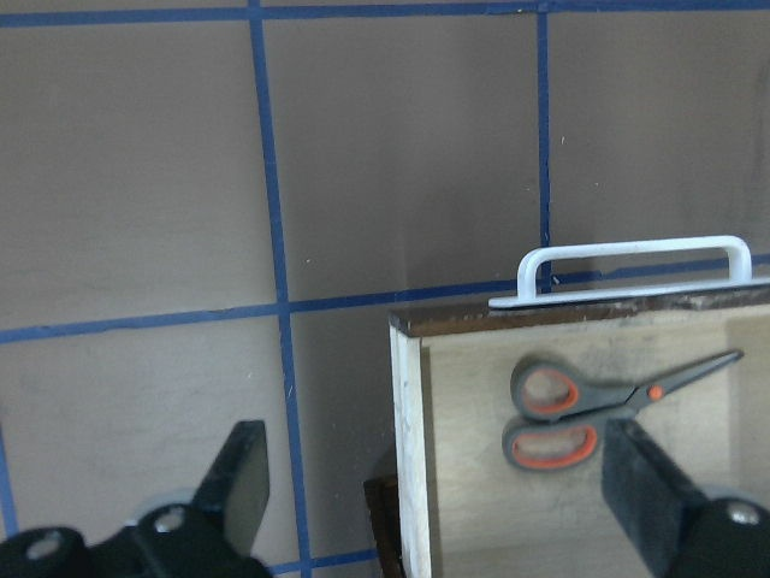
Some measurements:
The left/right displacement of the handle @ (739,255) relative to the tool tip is 21.8 centimeters to the right.
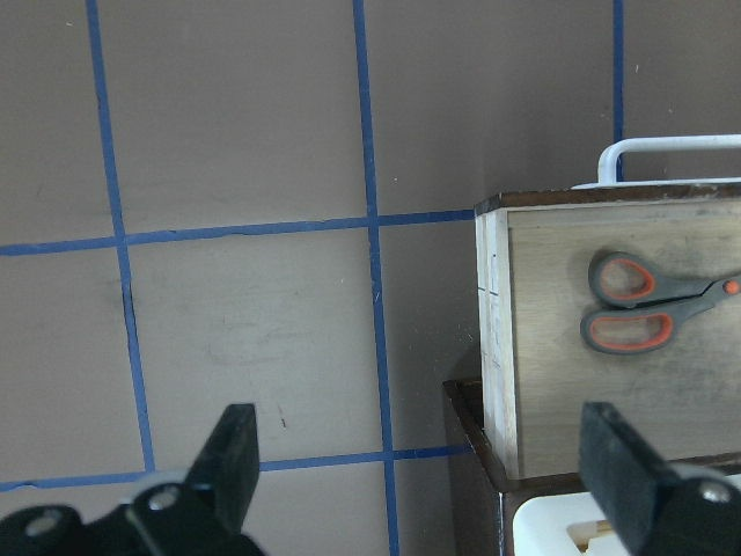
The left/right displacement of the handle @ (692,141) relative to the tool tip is 19.9 centimeters to the right.
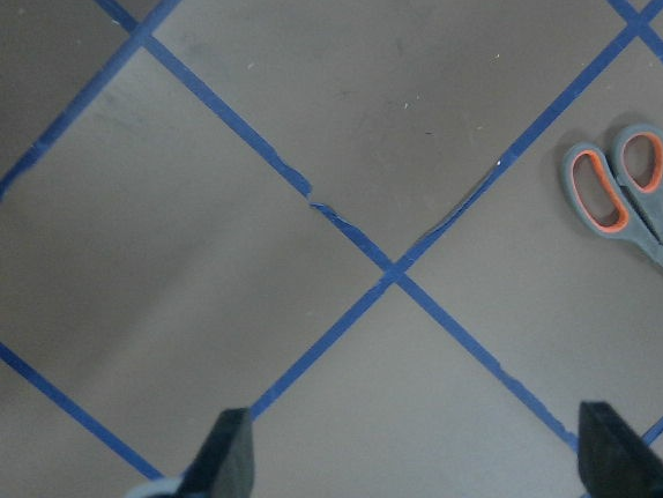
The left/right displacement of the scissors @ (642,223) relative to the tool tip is 17.8 centimeters to the right.
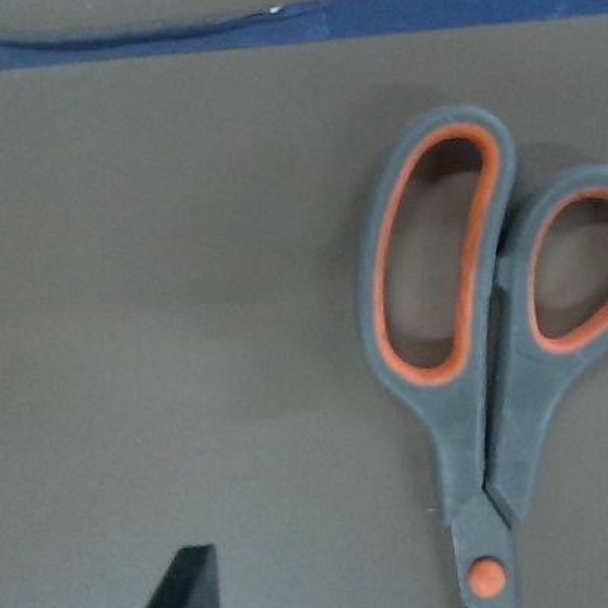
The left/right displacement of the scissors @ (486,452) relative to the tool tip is 1.7 centimeters to the right.
